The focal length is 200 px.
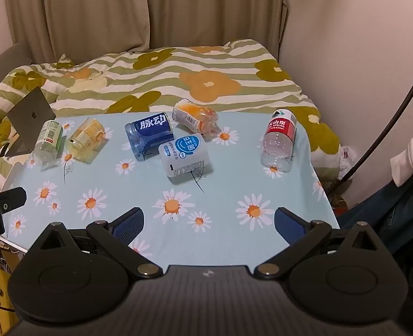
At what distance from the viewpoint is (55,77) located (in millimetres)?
939

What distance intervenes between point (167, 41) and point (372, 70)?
4.480 ft

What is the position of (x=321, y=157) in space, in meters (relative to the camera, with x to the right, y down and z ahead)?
(0.341, -0.029, 0.540)

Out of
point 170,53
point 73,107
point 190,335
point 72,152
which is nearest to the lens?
point 190,335

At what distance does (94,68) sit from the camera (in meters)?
1.059

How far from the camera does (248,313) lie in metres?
0.038

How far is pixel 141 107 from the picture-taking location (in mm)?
774

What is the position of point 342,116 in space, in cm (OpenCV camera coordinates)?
(62.3, -23.3, 77.0)

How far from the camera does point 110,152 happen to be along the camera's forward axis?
40.5 cm

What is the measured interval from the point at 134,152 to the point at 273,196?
27.2cm

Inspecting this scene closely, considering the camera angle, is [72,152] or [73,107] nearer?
[72,152]

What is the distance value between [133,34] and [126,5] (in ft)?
0.788

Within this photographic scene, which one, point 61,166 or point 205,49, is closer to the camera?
point 61,166

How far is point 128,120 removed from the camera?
470 millimetres

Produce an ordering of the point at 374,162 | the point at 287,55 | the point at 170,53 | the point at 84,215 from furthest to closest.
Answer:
the point at 287,55 > the point at 170,53 > the point at 374,162 > the point at 84,215

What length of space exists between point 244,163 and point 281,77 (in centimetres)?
77.8

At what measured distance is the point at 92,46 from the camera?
3.961 feet

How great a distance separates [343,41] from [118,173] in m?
1.004

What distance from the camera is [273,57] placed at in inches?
41.40

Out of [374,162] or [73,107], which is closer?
[374,162]

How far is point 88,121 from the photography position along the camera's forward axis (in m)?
0.383

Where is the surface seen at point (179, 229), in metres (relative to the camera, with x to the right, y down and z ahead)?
(-0.041, 0.096, 0.305)
